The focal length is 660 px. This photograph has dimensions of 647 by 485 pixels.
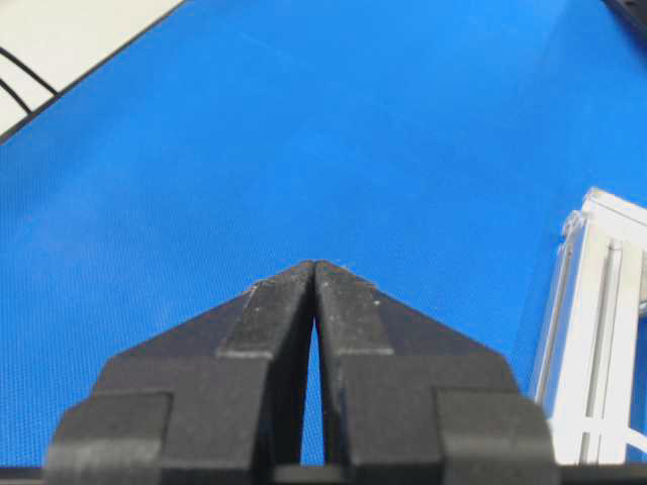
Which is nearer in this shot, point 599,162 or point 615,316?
point 615,316

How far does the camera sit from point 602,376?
256mm

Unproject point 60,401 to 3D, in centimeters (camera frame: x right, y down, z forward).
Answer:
(-9.1, 5.3, 23.0)

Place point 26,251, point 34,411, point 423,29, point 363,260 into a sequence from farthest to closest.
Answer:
point 423,29, point 363,260, point 26,251, point 34,411

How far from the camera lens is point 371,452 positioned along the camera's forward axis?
0.217 ft

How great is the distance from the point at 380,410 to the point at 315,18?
1.316ft

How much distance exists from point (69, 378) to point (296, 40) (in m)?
0.261

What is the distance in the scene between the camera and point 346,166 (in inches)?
13.54

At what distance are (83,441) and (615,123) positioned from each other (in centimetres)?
43.3

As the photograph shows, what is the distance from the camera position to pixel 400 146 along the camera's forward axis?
36.4 centimetres

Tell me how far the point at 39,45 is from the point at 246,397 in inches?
13.72

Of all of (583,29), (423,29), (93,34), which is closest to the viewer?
(93,34)

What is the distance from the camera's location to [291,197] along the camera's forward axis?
1.051 ft

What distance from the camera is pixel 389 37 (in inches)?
17.23

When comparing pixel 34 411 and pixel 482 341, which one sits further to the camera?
pixel 482 341

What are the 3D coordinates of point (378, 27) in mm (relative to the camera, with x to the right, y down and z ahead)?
(40, -151, 442)

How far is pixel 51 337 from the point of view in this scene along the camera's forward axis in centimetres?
24.6

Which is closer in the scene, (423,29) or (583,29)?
(423,29)

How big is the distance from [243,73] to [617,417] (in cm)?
26.3

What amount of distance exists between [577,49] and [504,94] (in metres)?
0.104

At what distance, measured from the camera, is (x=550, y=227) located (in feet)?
1.136

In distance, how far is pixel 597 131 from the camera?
0.416 meters

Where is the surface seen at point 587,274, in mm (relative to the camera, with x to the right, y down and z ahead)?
(119, 10, 291)
